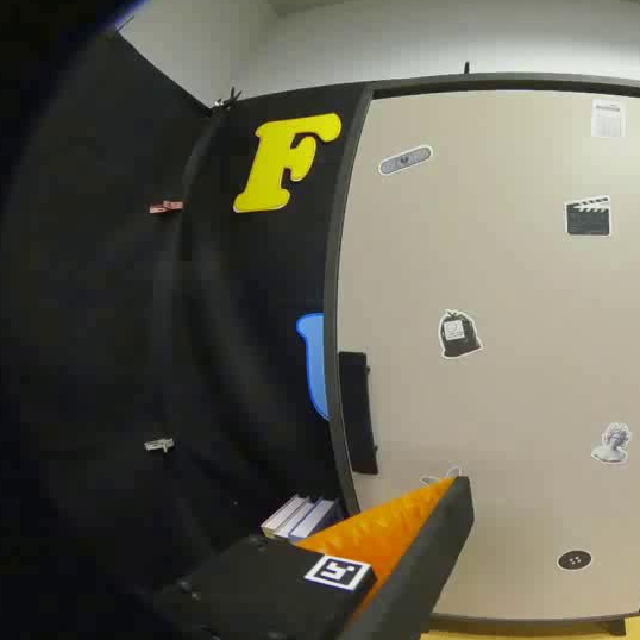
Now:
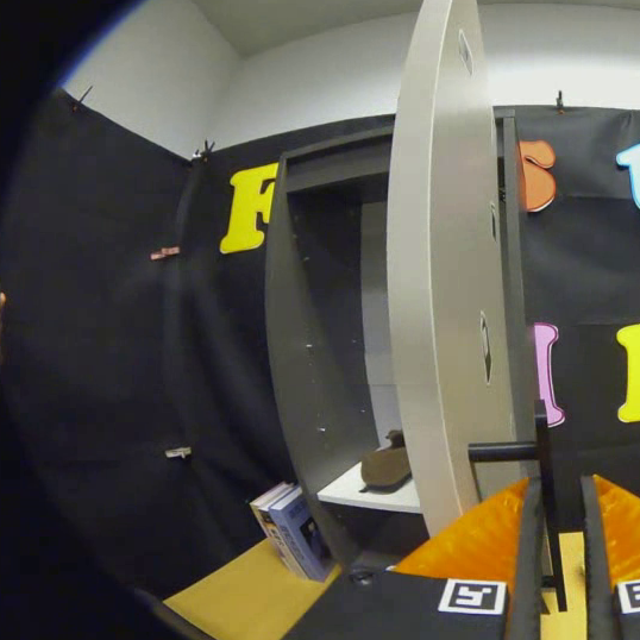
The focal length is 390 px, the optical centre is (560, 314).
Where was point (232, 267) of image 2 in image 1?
[246, 229]
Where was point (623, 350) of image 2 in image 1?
out of view
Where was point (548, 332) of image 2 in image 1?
hidden
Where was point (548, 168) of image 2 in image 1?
hidden
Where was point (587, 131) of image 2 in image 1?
out of view
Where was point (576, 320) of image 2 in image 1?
out of view
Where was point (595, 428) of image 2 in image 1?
out of view
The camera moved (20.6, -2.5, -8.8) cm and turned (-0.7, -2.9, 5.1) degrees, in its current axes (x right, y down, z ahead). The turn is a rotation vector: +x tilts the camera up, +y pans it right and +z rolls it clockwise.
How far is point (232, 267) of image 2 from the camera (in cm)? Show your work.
In image 1: (246, 229)
Lens distortion: too large to triangulate
Depth ≈ 85.3 cm
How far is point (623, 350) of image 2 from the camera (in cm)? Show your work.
In image 1: out of view, so can't triangulate
Depth ≈ 107.7 cm
